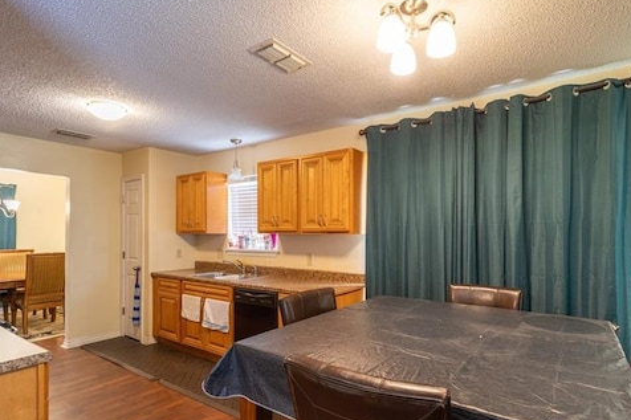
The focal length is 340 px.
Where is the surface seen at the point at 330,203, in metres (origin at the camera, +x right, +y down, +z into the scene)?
(0.16, -0.06, 3.30)

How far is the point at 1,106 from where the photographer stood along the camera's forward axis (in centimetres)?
318

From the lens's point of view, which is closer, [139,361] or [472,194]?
[472,194]

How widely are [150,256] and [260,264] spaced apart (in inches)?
56.2

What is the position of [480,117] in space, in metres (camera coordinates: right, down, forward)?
(1.31, -0.73, 2.66)

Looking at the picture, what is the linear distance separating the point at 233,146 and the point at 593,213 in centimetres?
376

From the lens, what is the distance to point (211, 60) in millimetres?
2247

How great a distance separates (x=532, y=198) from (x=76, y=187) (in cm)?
502

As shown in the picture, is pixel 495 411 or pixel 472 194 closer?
pixel 495 411

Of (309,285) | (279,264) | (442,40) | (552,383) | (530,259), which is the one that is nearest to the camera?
(552,383)

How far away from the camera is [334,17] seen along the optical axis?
1779 millimetres

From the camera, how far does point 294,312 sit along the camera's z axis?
1937 millimetres

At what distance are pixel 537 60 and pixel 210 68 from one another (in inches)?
82.6

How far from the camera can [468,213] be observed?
102 inches

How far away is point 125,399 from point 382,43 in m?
3.27

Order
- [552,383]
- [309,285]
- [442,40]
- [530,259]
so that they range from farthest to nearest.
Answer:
[309,285] → [530,259] → [442,40] → [552,383]

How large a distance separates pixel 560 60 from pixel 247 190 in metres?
3.44

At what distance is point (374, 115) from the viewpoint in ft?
10.7

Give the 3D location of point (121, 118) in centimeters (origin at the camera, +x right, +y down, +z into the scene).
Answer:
(-179, -84, 339)

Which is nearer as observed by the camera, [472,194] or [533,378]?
[533,378]

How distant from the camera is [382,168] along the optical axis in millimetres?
3152

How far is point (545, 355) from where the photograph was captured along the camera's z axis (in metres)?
1.22

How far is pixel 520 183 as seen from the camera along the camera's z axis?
238 centimetres
